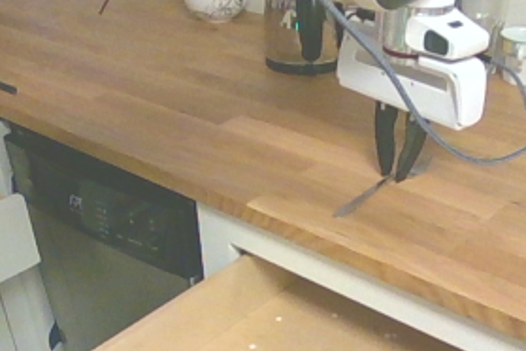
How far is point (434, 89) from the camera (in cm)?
81.9
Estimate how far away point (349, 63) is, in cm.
90.4
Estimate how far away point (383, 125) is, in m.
0.91
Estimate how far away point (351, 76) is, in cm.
90.8
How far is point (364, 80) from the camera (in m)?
0.89
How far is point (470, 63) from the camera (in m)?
0.79
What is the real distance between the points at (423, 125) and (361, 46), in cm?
12.3
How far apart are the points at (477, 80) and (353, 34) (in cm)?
17.2
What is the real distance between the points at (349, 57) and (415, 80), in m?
0.10
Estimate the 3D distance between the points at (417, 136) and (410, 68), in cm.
8.0
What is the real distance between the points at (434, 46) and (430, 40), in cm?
0.7
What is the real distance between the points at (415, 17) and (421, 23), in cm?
1.0
